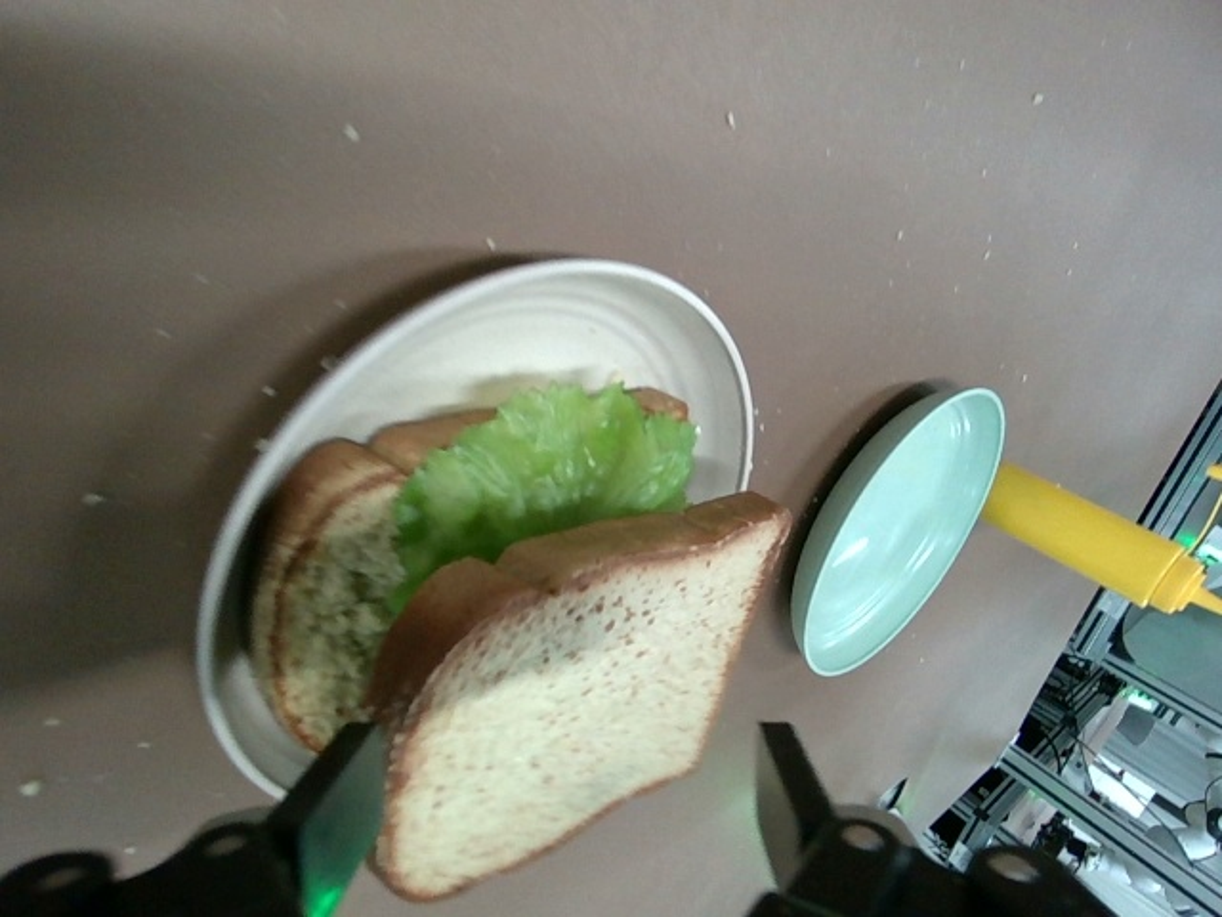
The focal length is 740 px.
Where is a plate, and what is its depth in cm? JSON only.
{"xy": [898, 516], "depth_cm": 48.0}
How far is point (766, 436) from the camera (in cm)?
34.7
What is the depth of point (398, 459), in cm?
19.7
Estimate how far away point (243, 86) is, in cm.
15.3
